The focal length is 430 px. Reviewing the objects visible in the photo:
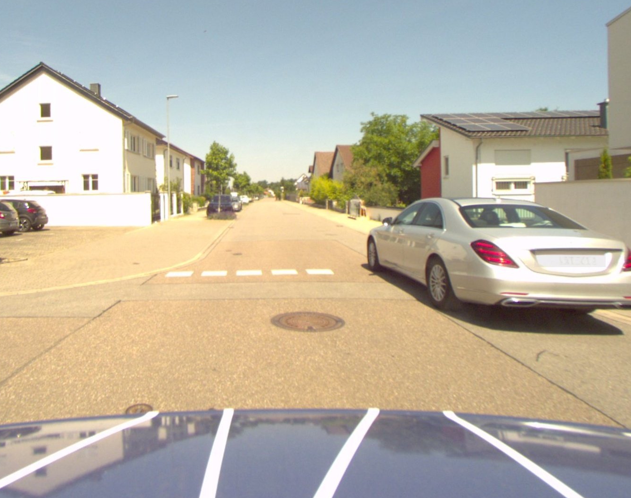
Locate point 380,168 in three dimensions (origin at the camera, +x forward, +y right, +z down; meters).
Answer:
(38.15, 5.28, -7.04)

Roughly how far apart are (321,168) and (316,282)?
68936mm

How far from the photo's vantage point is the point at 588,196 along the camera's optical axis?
1044 cm

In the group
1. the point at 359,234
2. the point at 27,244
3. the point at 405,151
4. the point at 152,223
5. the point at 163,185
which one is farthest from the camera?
the point at 405,151

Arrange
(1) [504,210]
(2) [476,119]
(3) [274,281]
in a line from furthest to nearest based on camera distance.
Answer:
1. (2) [476,119]
2. (1) [504,210]
3. (3) [274,281]

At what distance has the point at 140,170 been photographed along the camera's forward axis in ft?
96.0

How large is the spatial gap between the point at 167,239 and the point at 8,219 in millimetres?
6220

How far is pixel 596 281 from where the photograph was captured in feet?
14.6

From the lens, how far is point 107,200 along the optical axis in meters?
21.3

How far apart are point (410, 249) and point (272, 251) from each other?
701cm

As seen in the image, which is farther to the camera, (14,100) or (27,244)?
(14,100)

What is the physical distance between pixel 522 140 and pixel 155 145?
25542 mm

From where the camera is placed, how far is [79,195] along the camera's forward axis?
2515 centimetres

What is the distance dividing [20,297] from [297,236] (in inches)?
486

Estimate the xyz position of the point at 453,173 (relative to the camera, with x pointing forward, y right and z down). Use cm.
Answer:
(2547, 735, -430)

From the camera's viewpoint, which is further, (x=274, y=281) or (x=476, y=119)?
(x=476, y=119)

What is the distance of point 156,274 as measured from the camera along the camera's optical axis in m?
9.04

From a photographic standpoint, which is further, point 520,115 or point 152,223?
point 520,115

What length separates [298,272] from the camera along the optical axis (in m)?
9.91

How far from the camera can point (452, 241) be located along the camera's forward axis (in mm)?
6535

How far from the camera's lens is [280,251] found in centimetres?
1344

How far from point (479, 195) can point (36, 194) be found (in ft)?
78.5

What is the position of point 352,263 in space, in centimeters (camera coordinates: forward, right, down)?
(1156, 84, 32)
